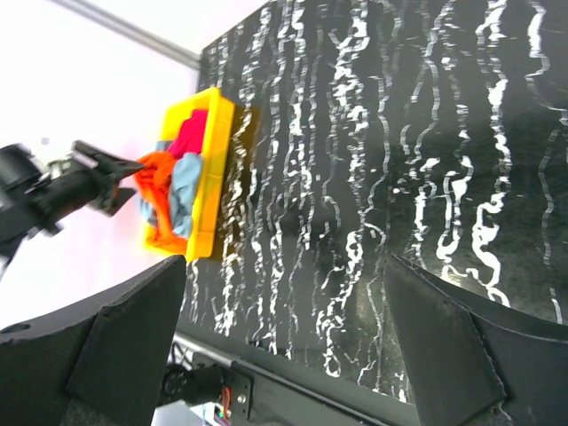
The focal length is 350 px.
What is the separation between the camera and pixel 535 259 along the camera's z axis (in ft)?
1.099

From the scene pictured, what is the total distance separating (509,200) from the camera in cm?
35.8

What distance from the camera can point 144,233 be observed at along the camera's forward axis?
877 millimetres

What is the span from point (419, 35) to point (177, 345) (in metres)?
0.762

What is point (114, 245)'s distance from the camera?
0.829 m

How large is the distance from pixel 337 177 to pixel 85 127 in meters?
0.613

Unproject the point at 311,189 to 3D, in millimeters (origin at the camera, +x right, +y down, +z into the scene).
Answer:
(38, -44, 567)

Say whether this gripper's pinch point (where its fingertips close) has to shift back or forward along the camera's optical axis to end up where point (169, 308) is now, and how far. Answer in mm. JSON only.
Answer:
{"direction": "back", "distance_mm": 21}

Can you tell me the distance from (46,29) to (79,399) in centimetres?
92.5

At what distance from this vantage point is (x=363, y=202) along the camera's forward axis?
0.489 meters

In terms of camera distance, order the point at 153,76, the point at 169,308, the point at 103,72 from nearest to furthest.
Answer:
the point at 169,308 < the point at 103,72 < the point at 153,76

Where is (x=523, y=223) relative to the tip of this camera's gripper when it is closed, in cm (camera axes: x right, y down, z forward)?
(23.9, -1.3, 19.7)

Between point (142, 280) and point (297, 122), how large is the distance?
54.2cm

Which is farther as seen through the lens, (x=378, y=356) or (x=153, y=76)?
(x=153, y=76)

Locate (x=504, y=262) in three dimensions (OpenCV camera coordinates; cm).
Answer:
(22.3, 4.7, 35.3)

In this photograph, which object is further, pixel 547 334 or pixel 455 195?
pixel 455 195

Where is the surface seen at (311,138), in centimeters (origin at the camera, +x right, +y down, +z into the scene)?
(4.0, -13.2, 58.5)

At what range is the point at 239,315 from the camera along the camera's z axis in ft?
2.144

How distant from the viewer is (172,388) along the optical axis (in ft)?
1.843

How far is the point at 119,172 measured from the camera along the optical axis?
587 mm

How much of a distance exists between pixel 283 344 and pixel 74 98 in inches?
27.63

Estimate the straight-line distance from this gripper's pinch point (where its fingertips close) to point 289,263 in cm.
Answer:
43.1

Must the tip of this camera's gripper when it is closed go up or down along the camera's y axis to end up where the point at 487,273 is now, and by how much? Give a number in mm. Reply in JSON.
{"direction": "down", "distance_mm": 41}

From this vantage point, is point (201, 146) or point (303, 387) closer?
point (303, 387)

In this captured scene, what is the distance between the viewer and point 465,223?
387mm

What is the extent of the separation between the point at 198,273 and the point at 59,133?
43.1 centimetres

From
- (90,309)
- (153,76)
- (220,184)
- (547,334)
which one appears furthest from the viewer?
(153,76)
